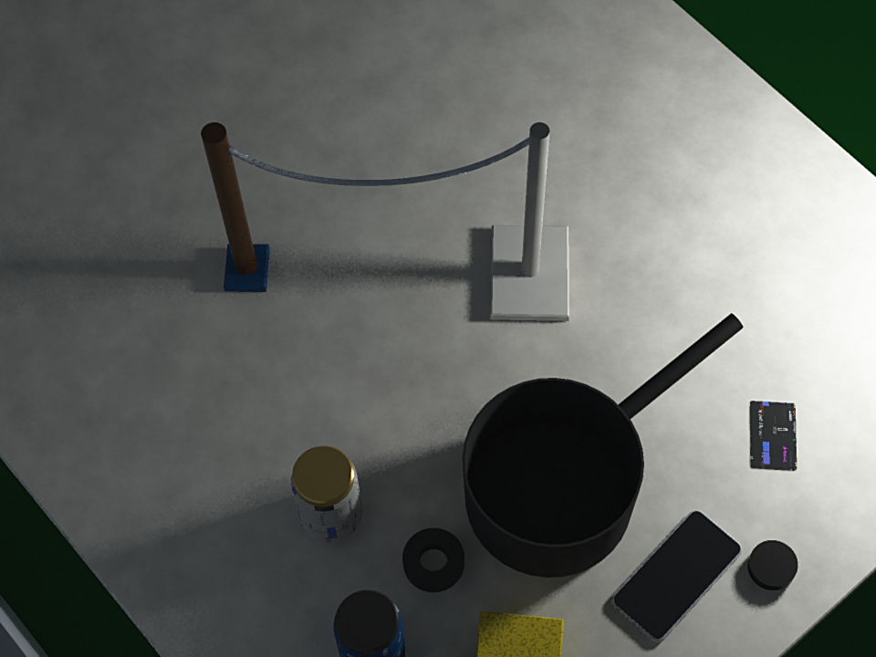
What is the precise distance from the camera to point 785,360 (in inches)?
80.95

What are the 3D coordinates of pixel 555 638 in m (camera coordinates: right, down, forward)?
(0.129, 0.340, 1.877)

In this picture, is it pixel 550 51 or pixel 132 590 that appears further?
pixel 550 51

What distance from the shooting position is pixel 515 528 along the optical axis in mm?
1964

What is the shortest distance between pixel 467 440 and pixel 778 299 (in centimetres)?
46.1

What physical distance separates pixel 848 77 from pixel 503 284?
127.9cm

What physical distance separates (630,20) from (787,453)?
63.9 cm

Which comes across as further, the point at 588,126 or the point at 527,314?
the point at 588,126

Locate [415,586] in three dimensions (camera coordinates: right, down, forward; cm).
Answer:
(-2.5, 29.2, 193.7)

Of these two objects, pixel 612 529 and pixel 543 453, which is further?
pixel 543 453

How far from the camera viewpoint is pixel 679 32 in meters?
2.27

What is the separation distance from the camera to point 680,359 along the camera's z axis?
191.6cm

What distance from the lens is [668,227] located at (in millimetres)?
2139

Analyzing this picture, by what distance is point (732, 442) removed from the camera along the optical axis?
6.598ft

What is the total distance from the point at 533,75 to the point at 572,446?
527mm

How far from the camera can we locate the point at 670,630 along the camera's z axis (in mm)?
1905

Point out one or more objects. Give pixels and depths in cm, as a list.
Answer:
- jar (369, 626): 178.5 cm
- cap (772, 565): 192.8 cm

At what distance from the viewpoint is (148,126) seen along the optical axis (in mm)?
2217
